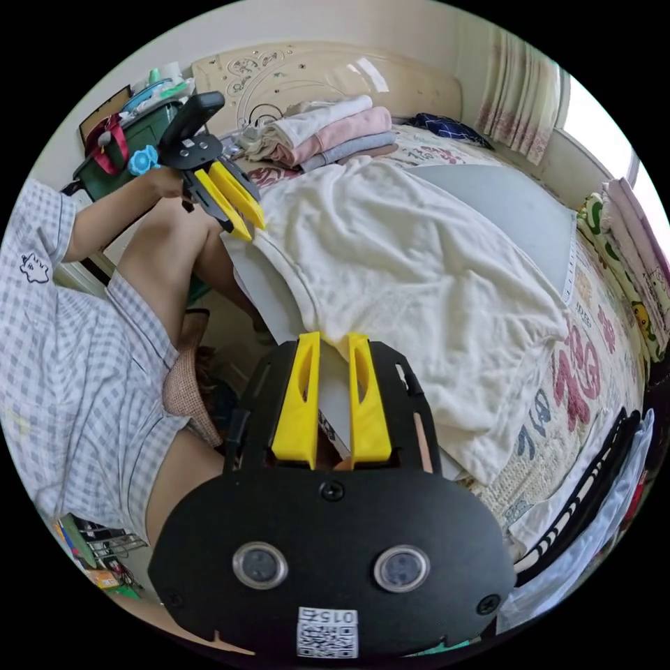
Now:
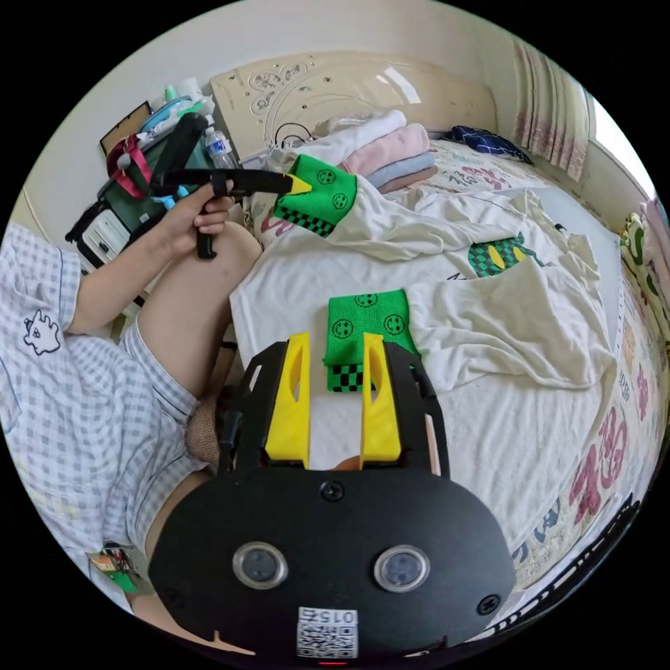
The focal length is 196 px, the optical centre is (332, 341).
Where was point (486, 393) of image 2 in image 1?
[445, 283]
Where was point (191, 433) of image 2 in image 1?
[170, 389]
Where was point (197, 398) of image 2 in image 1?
[174, 345]
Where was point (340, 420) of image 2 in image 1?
[325, 306]
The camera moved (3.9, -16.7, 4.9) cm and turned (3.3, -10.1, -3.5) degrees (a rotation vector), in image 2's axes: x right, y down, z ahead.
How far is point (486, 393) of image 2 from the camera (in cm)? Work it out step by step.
Same point in image 1: (445, 283)
Lens distortion: too large to triangulate
Depth ≈ 26.1 cm
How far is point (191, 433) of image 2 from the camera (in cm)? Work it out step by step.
Same point in image 1: (170, 389)
Lens distortion: too large to triangulate
Depth ≈ 56.2 cm
